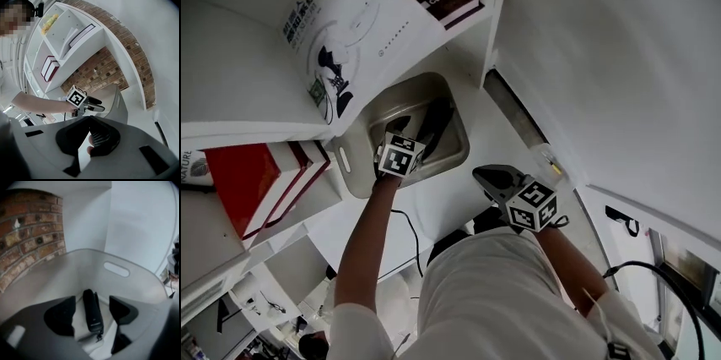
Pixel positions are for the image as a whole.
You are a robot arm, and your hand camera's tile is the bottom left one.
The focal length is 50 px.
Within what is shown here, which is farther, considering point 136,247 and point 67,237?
point 67,237

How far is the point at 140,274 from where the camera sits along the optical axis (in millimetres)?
103

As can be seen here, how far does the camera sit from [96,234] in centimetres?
20.7

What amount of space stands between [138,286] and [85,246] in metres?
0.280

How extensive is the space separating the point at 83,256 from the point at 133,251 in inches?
9.18

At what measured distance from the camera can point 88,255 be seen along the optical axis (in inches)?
6.77

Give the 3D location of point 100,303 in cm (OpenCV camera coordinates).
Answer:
(5.3, 17.0, 24.0)

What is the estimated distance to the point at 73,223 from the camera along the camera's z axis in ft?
0.666

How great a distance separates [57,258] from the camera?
0.403 ft

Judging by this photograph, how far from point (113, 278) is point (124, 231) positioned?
198 mm

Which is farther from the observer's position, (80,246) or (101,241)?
(80,246)

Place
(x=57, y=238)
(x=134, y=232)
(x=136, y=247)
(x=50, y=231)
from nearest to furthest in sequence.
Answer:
(x=134, y=232) < (x=136, y=247) < (x=50, y=231) < (x=57, y=238)

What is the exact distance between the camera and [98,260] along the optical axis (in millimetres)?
166

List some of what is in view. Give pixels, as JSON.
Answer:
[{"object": "brick wall", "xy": [18, 243]}, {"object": "box", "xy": [116, 269]}]

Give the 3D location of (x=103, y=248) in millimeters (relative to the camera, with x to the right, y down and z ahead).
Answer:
(67, -106, 234)

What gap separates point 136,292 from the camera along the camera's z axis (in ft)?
0.416

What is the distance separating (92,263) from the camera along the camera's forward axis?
0.184 metres

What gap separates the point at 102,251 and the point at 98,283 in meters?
0.158
